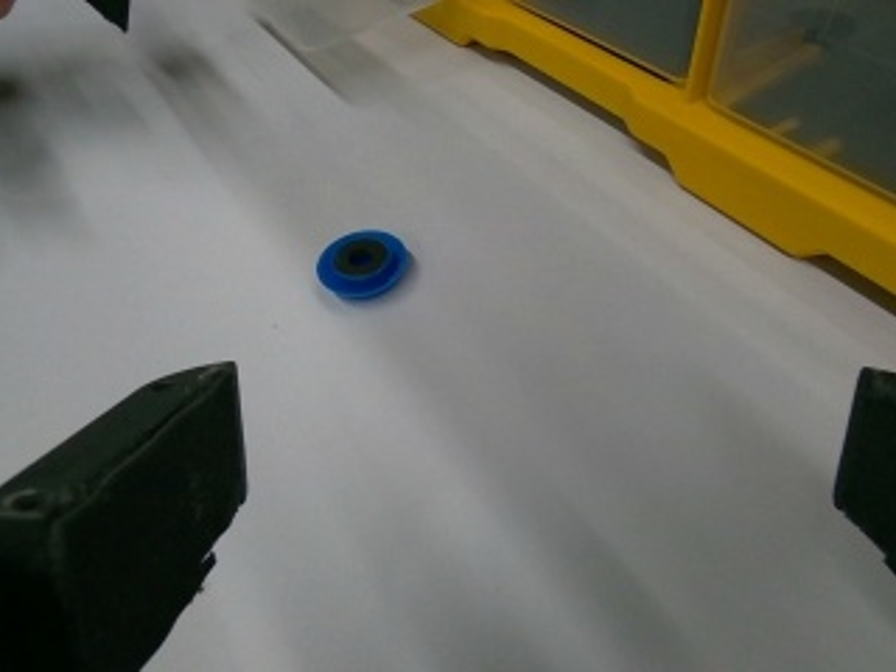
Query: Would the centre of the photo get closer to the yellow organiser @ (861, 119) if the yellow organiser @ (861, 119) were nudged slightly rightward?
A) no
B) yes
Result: A
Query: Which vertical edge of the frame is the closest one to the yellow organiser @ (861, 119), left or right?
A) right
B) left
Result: A
